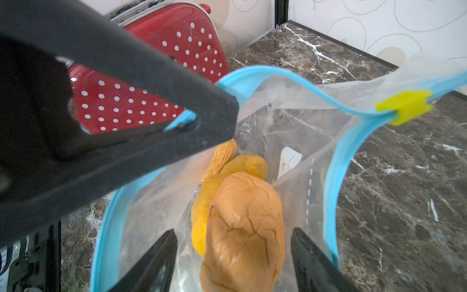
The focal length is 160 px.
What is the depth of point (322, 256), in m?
0.071
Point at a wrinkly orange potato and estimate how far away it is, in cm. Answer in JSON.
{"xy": [245, 252], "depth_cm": 9.5}
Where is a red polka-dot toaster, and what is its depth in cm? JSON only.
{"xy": [172, 25], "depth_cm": 22.1}
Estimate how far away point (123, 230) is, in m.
0.079
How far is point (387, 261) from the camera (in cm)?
19.9
